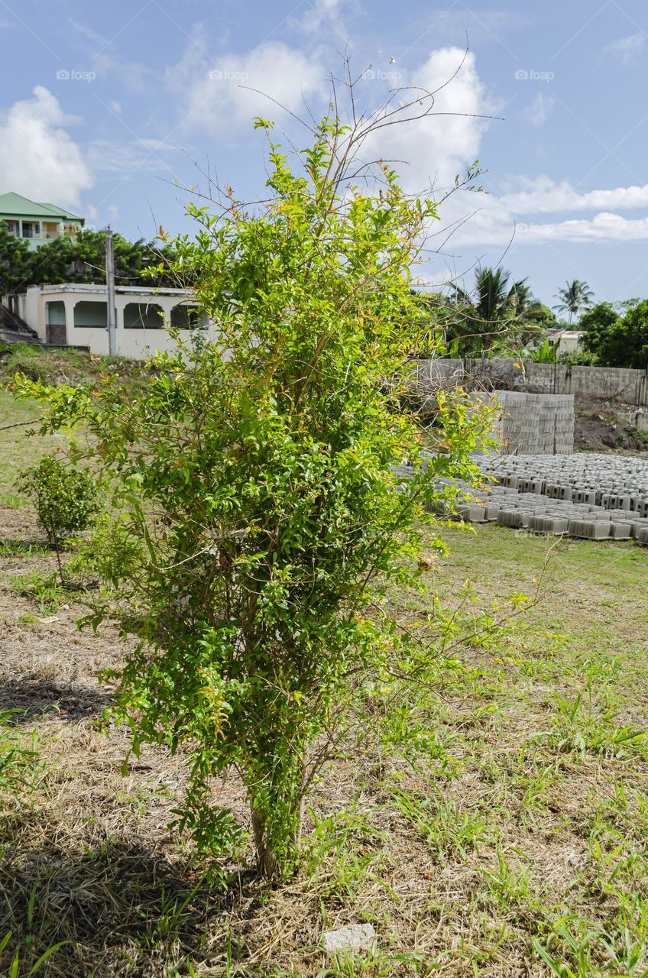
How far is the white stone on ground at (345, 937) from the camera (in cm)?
272.5
